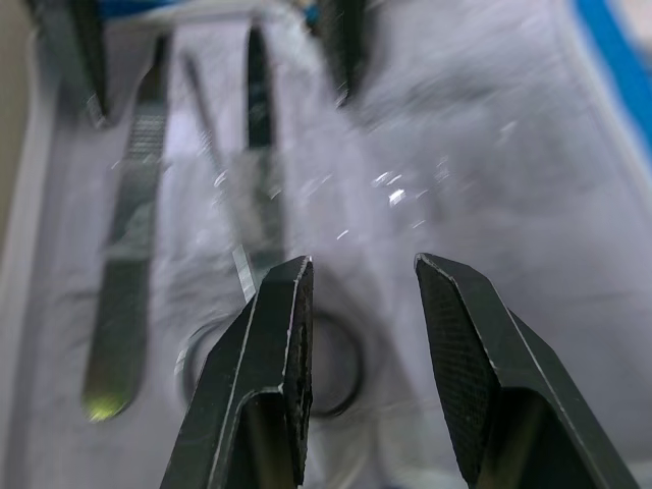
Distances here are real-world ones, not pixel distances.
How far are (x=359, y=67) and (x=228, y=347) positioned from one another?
9.5 centimetres

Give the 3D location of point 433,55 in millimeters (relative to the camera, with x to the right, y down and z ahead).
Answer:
(34, -59, 125)

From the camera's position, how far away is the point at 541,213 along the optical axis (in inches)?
4.12

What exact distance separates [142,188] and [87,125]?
2.8 cm

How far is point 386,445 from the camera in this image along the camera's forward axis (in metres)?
0.090

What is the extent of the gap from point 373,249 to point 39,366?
0.084m

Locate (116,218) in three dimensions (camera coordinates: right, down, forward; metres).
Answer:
(-0.057, -0.006, 0.108)

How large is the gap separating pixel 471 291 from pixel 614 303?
47 mm

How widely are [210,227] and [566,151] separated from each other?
9.9 centimetres

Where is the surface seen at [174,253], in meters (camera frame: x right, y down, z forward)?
(-0.040, 0.003, 0.105)

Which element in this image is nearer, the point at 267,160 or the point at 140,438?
the point at 140,438

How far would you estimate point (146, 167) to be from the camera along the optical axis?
0.371 feet

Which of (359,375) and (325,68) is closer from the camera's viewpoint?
(359,375)

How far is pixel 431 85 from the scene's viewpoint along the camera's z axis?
0.123 metres

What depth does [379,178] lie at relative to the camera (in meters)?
0.116

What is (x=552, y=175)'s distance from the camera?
10.7 cm

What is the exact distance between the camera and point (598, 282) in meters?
0.095

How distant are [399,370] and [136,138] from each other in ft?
0.319

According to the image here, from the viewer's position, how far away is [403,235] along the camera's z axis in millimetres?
108

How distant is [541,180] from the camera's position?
4.23 inches

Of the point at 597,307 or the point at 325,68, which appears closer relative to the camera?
the point at 597,307
